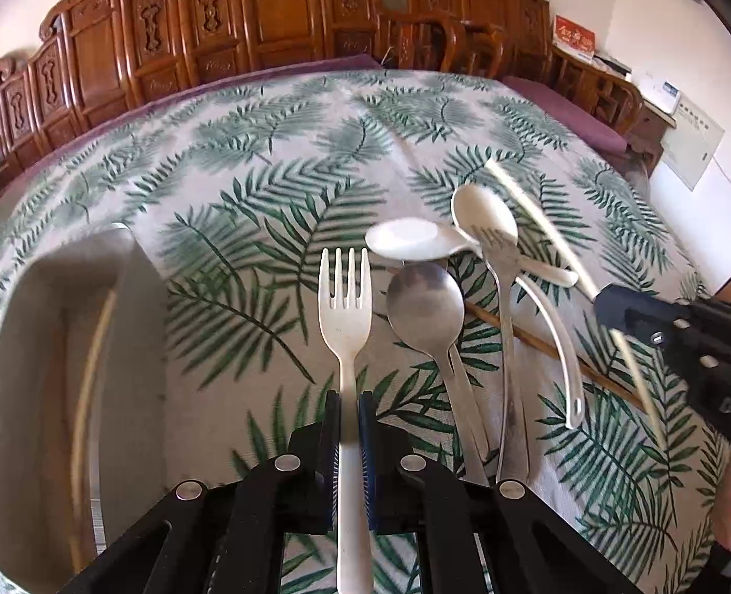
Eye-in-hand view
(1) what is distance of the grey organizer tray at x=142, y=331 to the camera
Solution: 13.5 cm
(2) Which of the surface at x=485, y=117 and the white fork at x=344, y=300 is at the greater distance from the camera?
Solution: The surface at x=485, y=117
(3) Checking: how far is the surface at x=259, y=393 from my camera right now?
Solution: 14.8 cm
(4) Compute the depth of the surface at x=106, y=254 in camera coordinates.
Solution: 15.1 cm
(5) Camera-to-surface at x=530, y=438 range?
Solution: 13.8 cm
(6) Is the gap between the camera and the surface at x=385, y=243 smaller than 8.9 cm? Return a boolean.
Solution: False
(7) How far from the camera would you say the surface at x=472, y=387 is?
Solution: 15.5 cm
